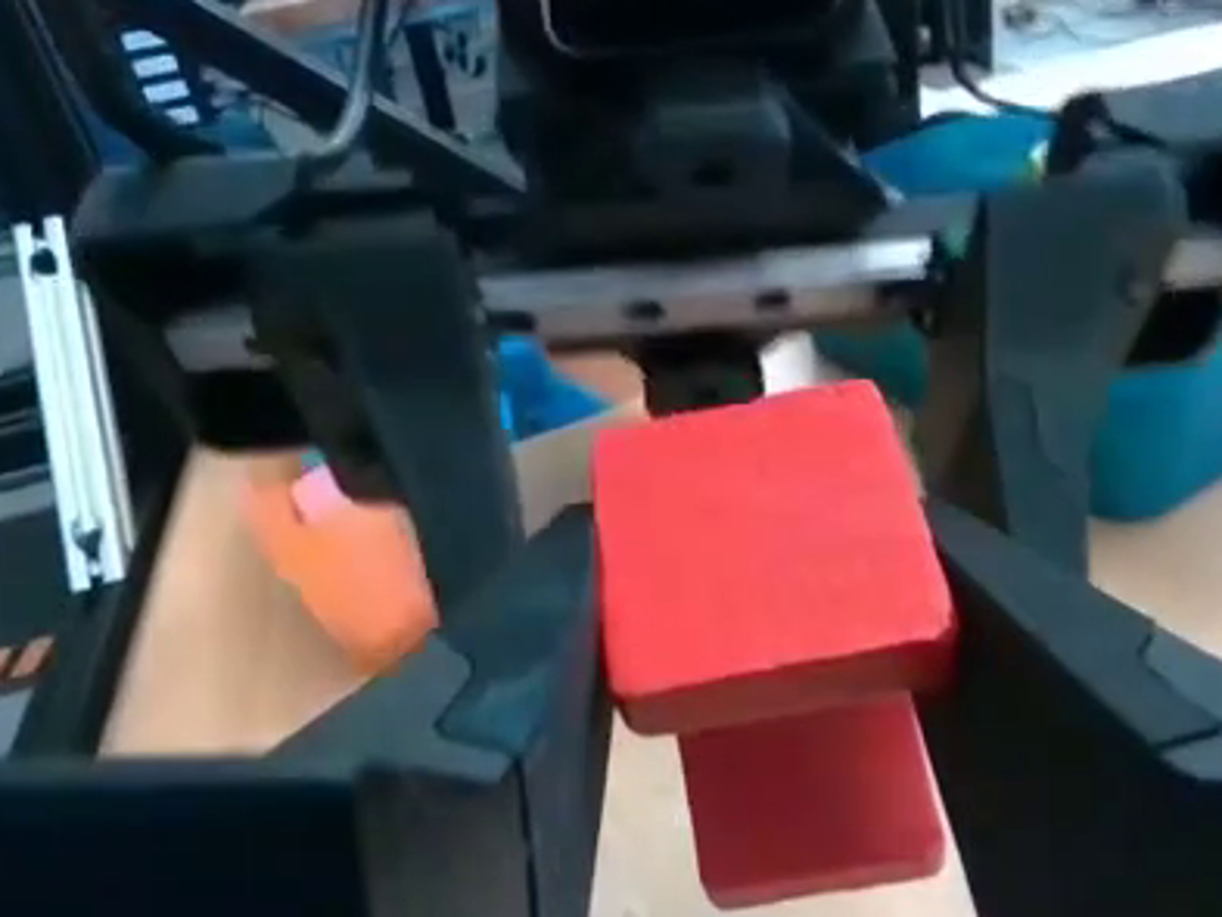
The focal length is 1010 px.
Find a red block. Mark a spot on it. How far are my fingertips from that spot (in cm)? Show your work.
Where the fingertips would meet: at (744, 560), depth ≈ 10.9 cm
Red block: at (778, 607), depth ≈ 8.8 cm
Forward = object depth - fingertip depth = 8.8 - 10.9 = -2.1 cm
Right of the fingertips ≈ 0.1 cm
Down from the fingertips ≈ 0.1 cm
Total distance = √(forward² + right² + down²) = √((-2.1)² + 0.1² + 0.1²) = 2.1 cm
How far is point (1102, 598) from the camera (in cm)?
8.0
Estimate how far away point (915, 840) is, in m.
0.10
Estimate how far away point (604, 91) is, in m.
0.15
